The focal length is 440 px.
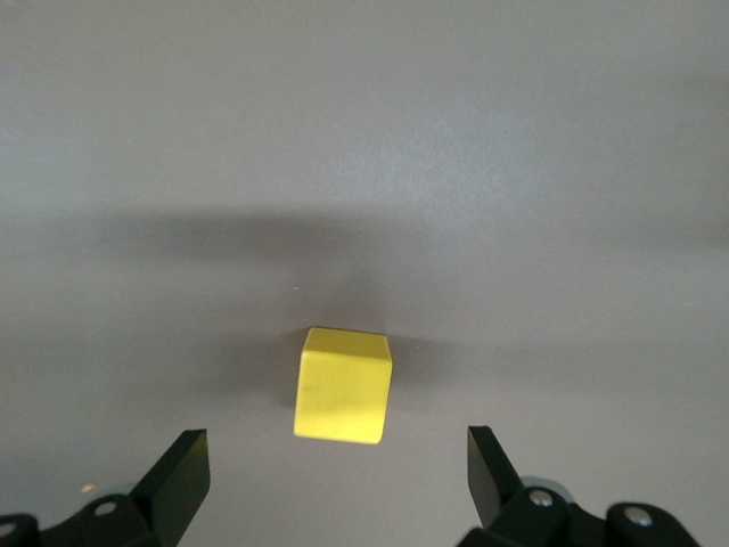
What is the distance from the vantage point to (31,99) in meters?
0.25

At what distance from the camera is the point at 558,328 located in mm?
285

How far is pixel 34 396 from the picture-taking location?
284 mm

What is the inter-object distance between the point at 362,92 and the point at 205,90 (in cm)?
9.2

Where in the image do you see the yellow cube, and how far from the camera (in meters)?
(341, 385), 0.238 meters

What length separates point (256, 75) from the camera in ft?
0.84

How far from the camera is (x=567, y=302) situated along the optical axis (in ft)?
0.93

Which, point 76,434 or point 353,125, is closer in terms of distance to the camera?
point 353,125

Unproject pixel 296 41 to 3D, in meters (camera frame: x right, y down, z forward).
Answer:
(-0.041, -0.135, 0.252)

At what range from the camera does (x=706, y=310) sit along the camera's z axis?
0.28m

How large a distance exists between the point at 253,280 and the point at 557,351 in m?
0.20

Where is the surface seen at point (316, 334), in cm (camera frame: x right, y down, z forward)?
(-3.1, 3.6, 26.6)

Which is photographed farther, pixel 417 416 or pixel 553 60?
pixel 417 416

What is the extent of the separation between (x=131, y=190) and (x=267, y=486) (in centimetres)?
21.1

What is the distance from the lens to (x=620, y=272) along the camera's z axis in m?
0.28

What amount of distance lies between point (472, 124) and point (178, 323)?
8.62 inches

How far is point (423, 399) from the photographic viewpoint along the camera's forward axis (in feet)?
0.95

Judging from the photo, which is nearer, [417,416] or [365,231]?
[365,231]
